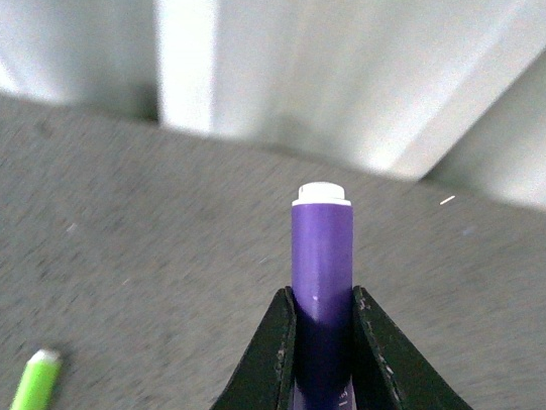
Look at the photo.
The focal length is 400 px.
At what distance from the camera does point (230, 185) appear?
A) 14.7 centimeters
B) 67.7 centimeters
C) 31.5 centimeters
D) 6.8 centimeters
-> C) 31.5 centimeters
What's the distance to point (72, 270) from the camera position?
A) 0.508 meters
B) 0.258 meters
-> B) 0.258 meters
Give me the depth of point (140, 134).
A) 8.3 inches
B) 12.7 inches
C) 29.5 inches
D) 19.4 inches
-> B) 12.7 inches
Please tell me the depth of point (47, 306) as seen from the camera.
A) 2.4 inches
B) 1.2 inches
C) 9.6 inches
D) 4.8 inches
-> C) 9.6 inches
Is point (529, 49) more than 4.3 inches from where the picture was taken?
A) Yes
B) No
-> A) Yes
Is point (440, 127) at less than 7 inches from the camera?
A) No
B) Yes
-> A) No
